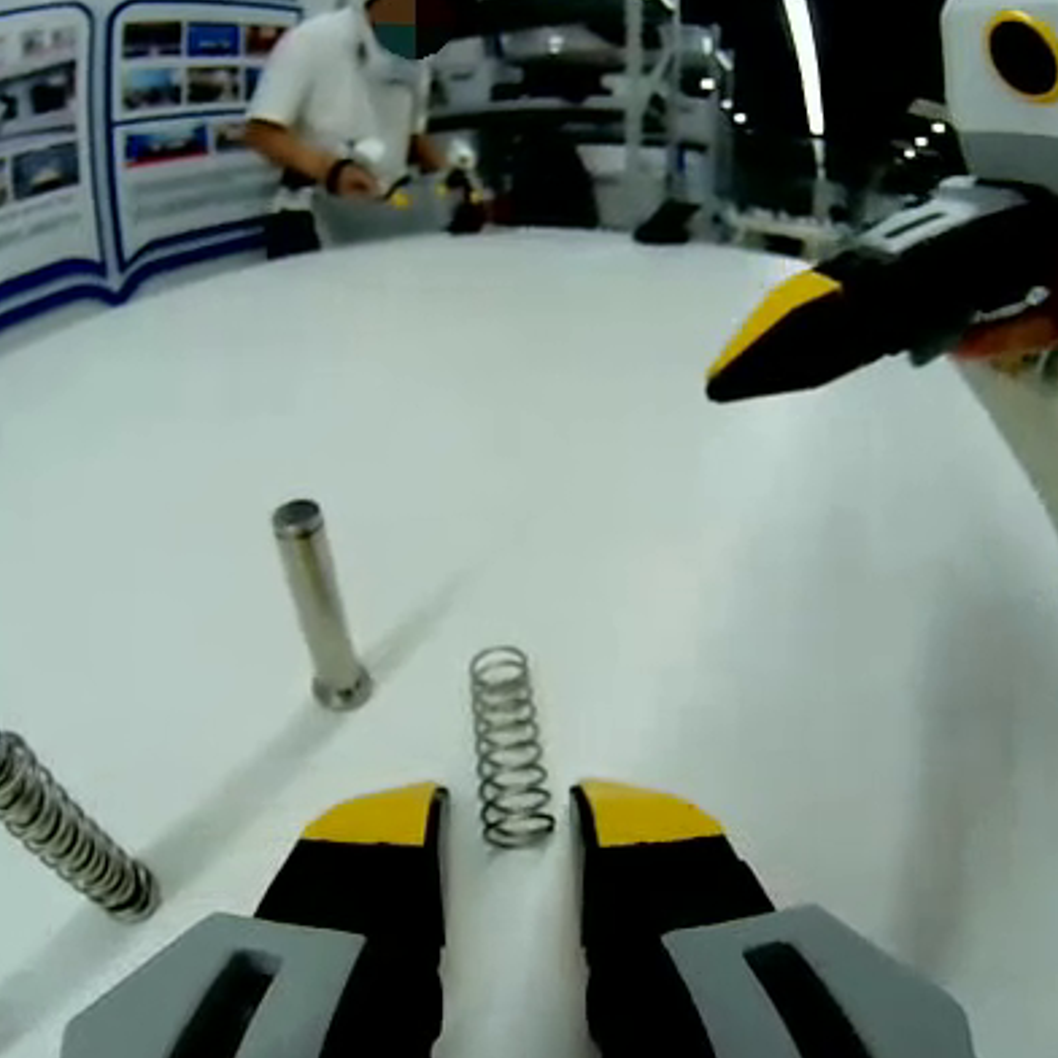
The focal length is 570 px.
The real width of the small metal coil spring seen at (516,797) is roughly 1.6 cm.
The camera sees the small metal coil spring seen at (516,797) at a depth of 12.1 cm.
